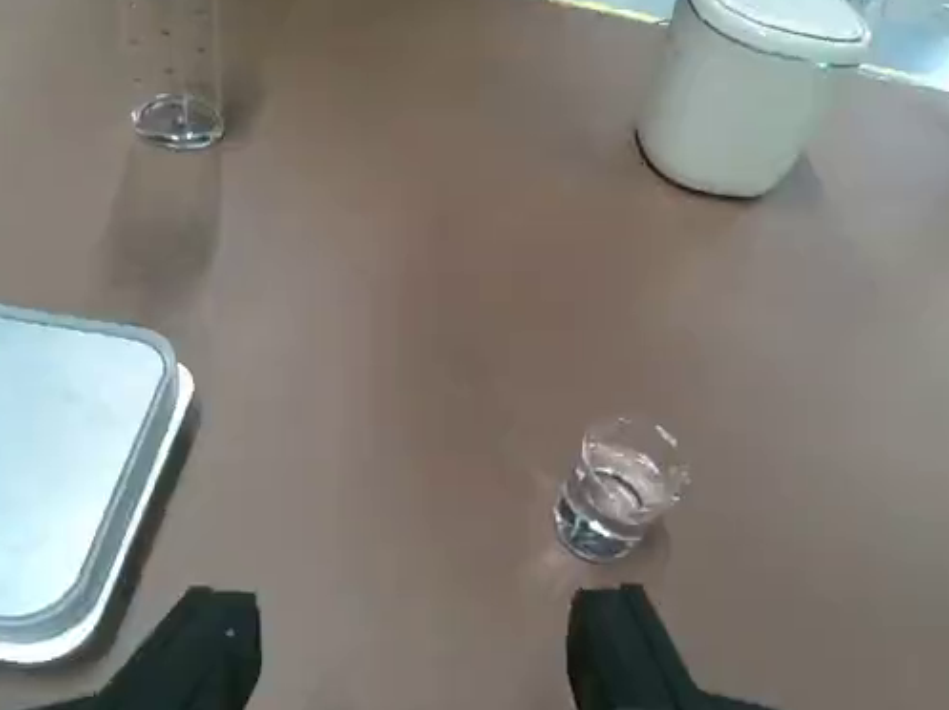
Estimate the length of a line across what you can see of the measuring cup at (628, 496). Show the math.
Physical size ~ 4.8 cm
Endpoints: (572, 470), (666, 513)
Apparent size = sqrt((666 - 572)**2 + (513 - 470)**2) = 103 px
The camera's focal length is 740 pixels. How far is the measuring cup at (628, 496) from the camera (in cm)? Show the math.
Depth = focal length * physical size / apparent size = 740 * 4.8 / 103 = 34.5 cm
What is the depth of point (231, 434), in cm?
36.3
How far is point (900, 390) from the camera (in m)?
0.487
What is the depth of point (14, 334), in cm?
33.3
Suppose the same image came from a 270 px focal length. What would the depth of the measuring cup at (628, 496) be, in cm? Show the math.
Depth = focal length * physical size / apparent size = 270 * 4.8 / 103 = 12.6 cm
